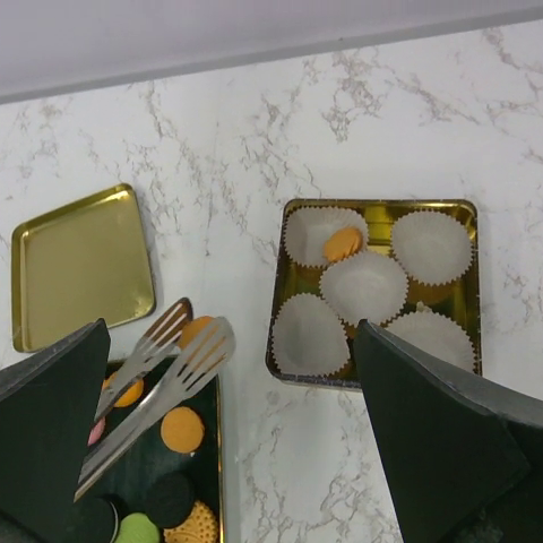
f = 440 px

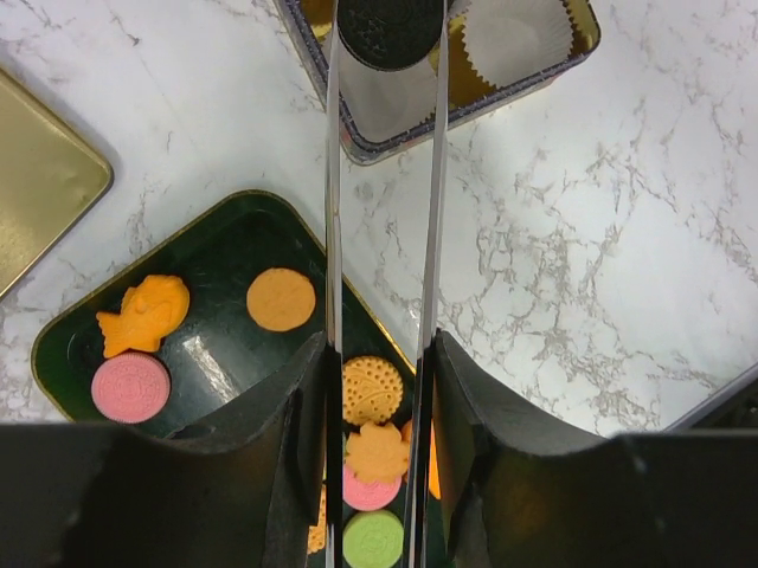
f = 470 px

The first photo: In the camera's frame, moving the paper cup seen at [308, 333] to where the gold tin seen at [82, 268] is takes 25.0 centimeters to the left, 6.0 centimeters up and 12.4 centimeters forward.
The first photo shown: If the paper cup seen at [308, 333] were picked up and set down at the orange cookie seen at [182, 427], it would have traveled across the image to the left.
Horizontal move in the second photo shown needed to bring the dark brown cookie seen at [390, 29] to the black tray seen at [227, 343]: left.
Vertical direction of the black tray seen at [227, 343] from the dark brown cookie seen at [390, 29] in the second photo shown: down
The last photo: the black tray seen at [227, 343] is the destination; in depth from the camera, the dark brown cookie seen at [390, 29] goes farther
